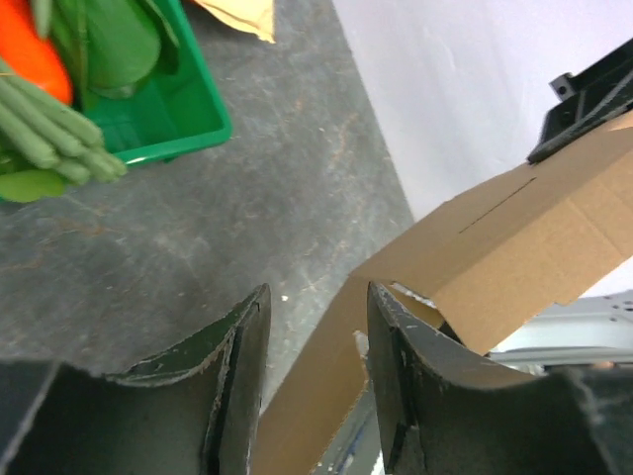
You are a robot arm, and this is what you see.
find the forward offset of the green plastic crate @ [176, 116] from the fingertips along the gripper's pointing direction
Answer in mm.
Answer:
244 mm
How far should the end effector advance along its axis to be level with the brown cardboard box @ [524, 241], in mm?
Answer:
17 mm
The green plastic crate @ [176, 116], left of the hand or right of it?
Answer:
left
